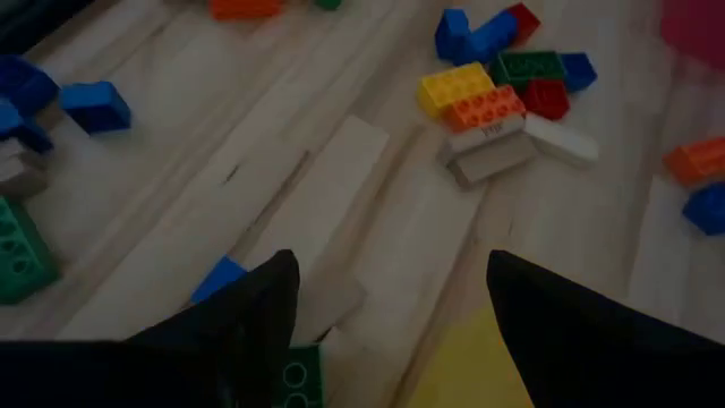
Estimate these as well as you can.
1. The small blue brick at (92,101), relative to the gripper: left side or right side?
Left, I think.
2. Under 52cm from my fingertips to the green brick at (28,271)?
Yes
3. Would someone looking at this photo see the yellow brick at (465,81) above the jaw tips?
Yes.
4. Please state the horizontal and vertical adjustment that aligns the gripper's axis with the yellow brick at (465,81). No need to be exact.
Move the gripper 8cm to the right and 5cm up.
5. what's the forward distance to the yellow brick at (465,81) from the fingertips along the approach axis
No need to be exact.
Roughly 25cm ahead of the tips.
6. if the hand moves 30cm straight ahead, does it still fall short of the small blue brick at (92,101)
No
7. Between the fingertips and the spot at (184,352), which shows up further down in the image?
The spot at (184,352) is further down in the image.
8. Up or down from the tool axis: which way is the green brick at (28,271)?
For pointing at the green brick at (28,271), the required vertical shift in the tool frame is down.
